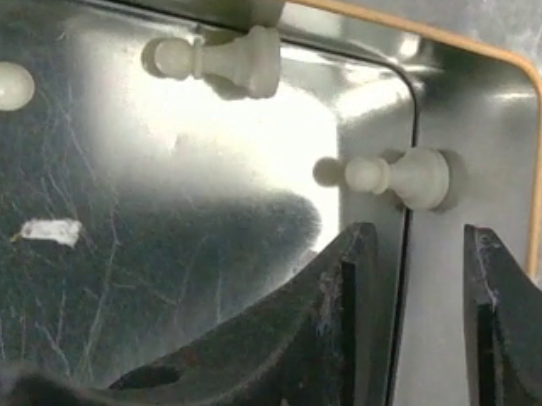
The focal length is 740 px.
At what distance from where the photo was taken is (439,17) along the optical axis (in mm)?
192

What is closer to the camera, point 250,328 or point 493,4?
point 250,328

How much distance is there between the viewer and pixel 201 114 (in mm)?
166

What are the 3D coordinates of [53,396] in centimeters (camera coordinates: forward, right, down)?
(4.6, -1.2, 1.1)

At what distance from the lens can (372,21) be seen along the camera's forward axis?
0.13m

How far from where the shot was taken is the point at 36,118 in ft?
0.50

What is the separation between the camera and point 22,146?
153mm

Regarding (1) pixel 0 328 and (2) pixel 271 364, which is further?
(1) pixel 0 328

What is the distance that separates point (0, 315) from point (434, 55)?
98mm

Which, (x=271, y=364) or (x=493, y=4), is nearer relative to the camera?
(x=271, y=364)

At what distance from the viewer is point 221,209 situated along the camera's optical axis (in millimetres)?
170

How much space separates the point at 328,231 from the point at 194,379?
0.330 ft

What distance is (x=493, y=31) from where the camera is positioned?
0.20 meters

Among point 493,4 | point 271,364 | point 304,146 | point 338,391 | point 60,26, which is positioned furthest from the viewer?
point 493,4

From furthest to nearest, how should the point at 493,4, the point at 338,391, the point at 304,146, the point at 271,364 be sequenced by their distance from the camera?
the point at 493,4
the point at 304,146
the point at 338,391
the point at 271,364

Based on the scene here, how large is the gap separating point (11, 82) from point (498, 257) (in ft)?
0.29

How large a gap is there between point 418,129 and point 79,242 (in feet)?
0.27

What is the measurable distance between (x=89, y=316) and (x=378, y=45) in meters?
0.08

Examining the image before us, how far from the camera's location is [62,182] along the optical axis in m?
0.16

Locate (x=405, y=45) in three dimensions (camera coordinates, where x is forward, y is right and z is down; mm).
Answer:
(150, 28, -33)

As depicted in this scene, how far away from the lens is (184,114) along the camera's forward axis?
164 millimetres

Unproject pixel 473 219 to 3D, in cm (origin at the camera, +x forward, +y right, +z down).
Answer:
(16.7, 4.7, 0.4)
